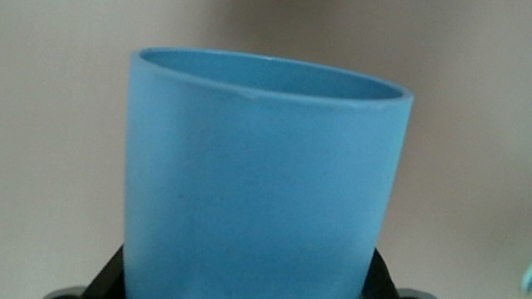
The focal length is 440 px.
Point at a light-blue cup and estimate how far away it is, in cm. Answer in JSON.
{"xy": [263, 157], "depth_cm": 9.9}
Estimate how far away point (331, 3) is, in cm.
36.4
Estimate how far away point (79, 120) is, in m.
0.365
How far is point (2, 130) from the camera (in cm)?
36.0
